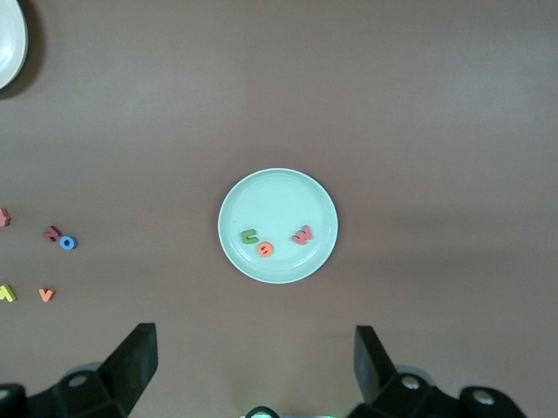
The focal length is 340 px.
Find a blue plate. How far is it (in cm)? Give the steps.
Position in the image: (274, 202)
Edges: (218, 225), (337, 225)
Size in pixels = 337 − 218 = 119 px
True size ≈ 19.9 cm
Distance = focal length × true size / size in pixels = 340 × 19.9 / 119 = 56.9 cm
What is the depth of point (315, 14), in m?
0.511
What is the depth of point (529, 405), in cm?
66.0
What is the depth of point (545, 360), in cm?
63.7
